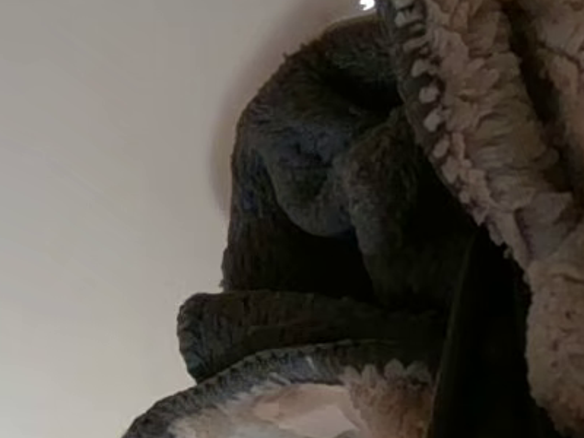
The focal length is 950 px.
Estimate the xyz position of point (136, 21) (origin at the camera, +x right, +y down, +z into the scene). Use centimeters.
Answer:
(-2.8, -3.8, 19.7)

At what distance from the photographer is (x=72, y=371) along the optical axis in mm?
224

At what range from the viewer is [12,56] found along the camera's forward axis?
8.06 inches

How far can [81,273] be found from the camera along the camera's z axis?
0.216 metres

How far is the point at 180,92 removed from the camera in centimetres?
19.9

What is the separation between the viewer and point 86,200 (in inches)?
8.30

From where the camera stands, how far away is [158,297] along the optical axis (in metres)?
0.214

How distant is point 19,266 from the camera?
0.219 m

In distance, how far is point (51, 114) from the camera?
0.207 m

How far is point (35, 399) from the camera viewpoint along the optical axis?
0.748 feet
